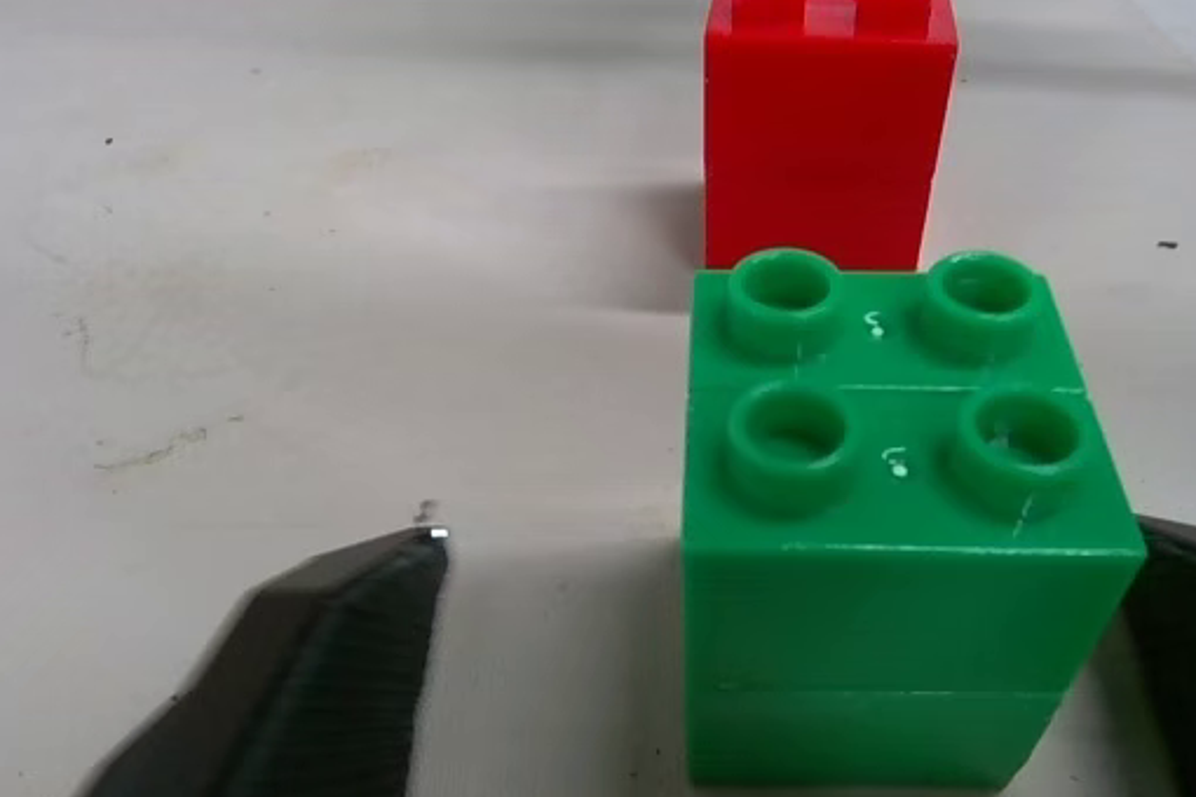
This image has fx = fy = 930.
- red cube (x, y): (833, 106)
- the green cube located at (906, 540) width, estimated: 1.3 inches.
